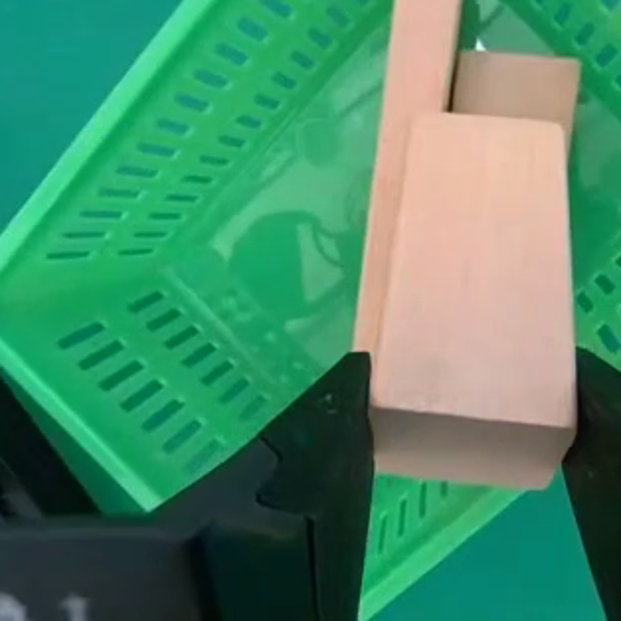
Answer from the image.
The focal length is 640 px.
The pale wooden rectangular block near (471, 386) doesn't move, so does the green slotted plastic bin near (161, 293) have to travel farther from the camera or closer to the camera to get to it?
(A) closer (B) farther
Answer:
(A) closer
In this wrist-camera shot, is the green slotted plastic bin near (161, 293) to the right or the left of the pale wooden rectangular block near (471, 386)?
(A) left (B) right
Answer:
(A) left
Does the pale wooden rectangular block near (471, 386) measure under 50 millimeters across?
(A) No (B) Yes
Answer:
(B) Yes
